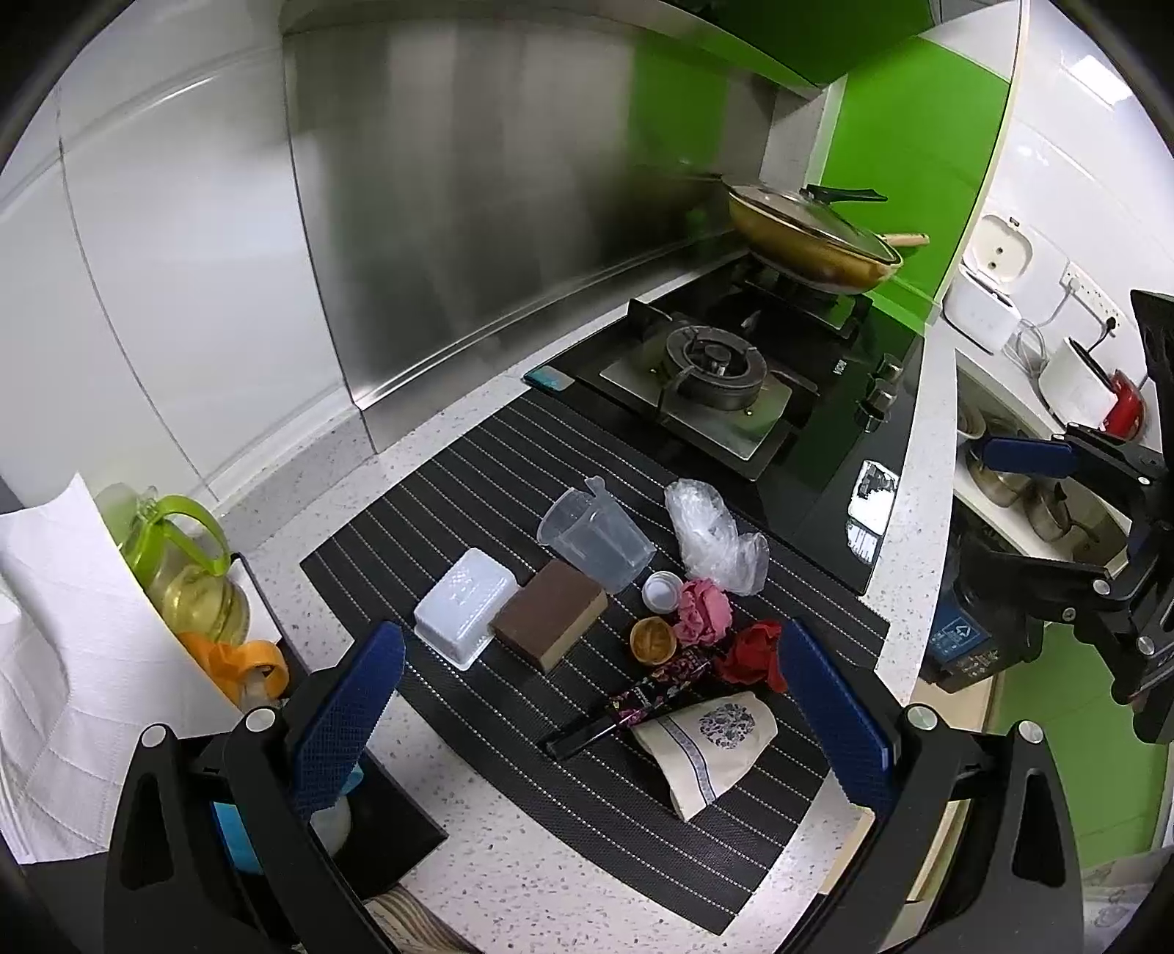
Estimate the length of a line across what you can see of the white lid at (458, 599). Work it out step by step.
Real size ~ 4.5 cm
Endpoints: (437, 583), (489, 624)
Apparent size = sqrt((489 - 437)**2 + (624 - 583)**2) = 66 px
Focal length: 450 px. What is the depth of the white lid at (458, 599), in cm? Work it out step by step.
Depth = focal length * real size / apparent size = 450 * 4.5 / 66 = 30.7 cm
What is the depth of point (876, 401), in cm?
49.5
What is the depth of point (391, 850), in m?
0.201
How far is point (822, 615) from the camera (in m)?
0.337
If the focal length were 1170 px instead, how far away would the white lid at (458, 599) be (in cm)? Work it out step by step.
Depth = focal length * real size / apparent size = 1170 * 4.5 / 66 = 79.8 cm
